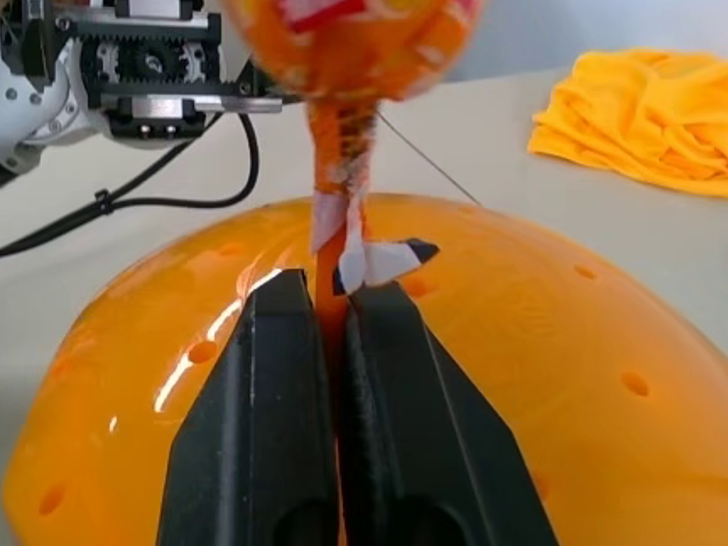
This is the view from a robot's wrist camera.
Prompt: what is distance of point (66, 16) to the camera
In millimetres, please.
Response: The depth is 208 mm.

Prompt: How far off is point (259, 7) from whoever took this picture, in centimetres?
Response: Its depth is about 6.5 cm.

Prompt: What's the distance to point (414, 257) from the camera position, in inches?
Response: Somewhere near 3.6 in.

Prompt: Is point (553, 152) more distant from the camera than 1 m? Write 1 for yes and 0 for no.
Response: 0

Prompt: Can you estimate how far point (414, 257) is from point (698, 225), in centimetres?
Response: My estimate is 52.2 cm.

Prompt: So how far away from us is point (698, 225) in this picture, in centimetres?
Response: It's about 54.8 cm away.

